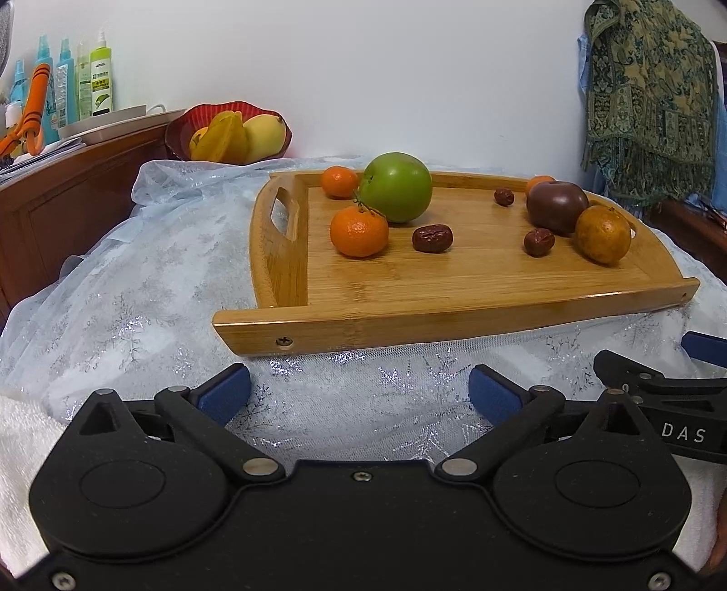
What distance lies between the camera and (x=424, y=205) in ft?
0.88

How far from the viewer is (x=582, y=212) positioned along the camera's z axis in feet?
0.81

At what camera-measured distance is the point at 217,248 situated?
0.841 feet

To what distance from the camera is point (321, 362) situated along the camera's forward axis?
160 mm

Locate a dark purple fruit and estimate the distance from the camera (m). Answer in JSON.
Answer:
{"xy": [557, 207], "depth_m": 0.270}

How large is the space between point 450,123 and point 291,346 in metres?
0.68

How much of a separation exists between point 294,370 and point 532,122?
0.79 meters

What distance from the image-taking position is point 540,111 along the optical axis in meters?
0.65

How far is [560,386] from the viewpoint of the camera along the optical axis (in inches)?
5.98

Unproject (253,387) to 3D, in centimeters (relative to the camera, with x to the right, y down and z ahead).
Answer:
(-5.2, 4.8, 15.0)

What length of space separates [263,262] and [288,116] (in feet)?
1.90

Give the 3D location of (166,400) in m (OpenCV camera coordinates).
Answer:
(-0.056, 0.033, 0.082)

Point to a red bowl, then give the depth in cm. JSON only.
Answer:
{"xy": [179, 136], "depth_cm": 47.1}

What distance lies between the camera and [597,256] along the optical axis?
234mm

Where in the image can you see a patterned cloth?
(650, 100)

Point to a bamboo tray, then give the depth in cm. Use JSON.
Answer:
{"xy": [455, 314], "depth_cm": 15.9}

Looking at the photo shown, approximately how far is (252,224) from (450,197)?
0.23 meters

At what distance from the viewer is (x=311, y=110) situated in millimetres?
631

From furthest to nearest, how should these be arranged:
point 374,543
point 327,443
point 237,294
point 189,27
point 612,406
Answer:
point 189,27 → point 237,294 → point 327,443 → point 612,406 → point 374,543

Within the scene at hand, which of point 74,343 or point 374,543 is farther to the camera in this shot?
point 74,343

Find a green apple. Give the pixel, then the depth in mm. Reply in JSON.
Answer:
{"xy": [396, 187], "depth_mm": 250}

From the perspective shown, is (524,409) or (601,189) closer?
(524,409)
